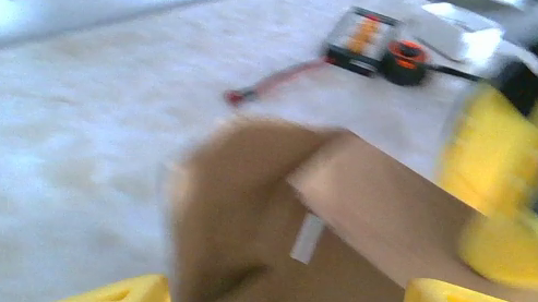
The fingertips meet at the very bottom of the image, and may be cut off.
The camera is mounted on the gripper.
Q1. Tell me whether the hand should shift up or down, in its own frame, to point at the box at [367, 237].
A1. You'd move down.

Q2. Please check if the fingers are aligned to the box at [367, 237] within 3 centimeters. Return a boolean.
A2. False

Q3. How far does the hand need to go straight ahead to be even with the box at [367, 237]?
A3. Something like 2.3 inches.

